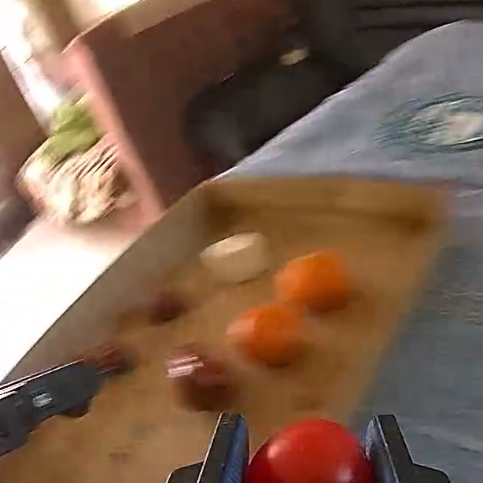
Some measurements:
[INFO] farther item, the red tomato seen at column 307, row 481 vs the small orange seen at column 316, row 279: small orange
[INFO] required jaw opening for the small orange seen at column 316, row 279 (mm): 42
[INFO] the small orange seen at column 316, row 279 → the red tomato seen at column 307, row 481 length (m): 0.17
